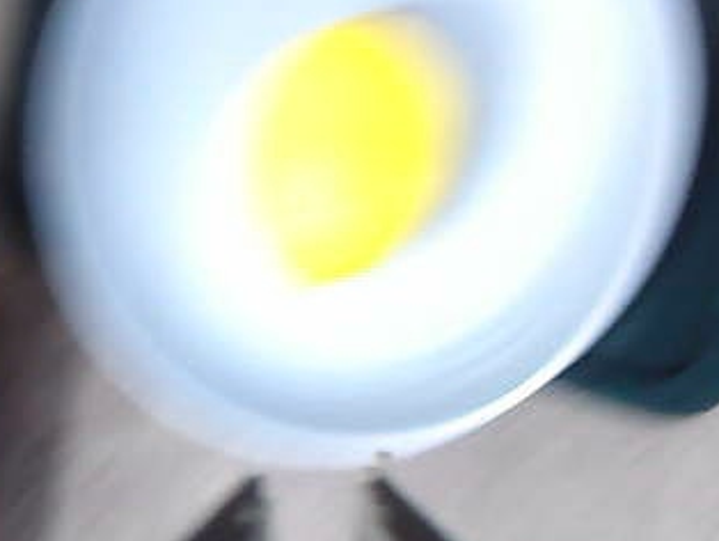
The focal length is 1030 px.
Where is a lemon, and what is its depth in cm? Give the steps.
Pixel: (356, 104)
Opposite edges: (356, 19), (356, 273)
Size in pixels = 273 - 19 = 254 px
Physical size: about 6.9 cm
Depth = focal length * physical size / size in pixels = 1030 * 6.9 / 254 = 28.0 cm
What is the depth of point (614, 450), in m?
0.290
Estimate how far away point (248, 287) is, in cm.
33.0
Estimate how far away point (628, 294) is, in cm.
26.3
